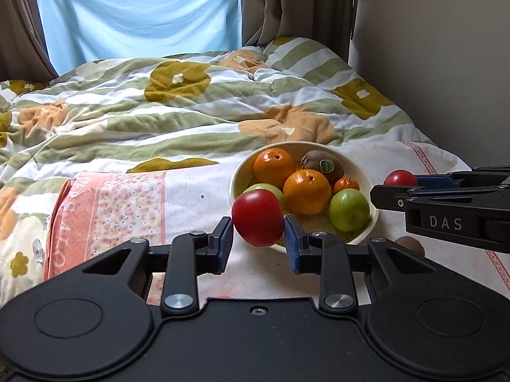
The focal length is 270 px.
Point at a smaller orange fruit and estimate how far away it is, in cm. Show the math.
Position in the image: (306, 188)
Endpoints: (283, 192), (331, 192)
Apparent size = 331 - 283 = 48 px
True size ~ 6.0 cm
Depth = focal length * true size / apparent size = 270 * 6.0 / 48 = 33.8 cm
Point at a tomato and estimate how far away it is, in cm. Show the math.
Position in the image: (256, 213)
Endpoints: (250, 191), (266, 246)
Apparent size = sqrt((266 - 250)**2 + (246 - 191)**2) = 57 px
True size ~ 3.1 cm
Depth = focal length * true size / apparent size = 270 * 3.1 / 57 = 14.7 cm
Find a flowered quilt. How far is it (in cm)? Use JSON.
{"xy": [191, 110], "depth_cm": 85.2}
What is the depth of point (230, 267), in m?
0.295
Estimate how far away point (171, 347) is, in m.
0.046
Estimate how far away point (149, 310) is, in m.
0.055
